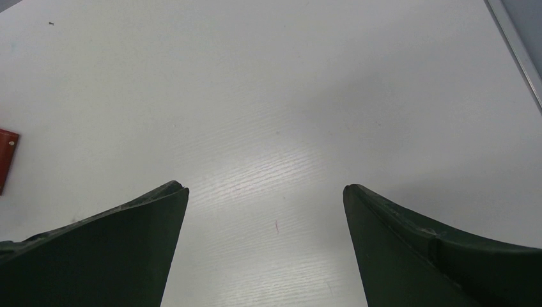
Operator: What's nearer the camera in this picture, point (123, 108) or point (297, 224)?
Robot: point (297, 224)
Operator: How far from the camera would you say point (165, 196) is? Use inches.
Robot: 4.6
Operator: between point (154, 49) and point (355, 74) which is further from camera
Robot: point (154, 49)
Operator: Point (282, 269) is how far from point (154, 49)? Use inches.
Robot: 13.8
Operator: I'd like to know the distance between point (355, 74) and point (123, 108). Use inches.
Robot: 12.9
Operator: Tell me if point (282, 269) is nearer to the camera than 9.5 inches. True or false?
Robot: false
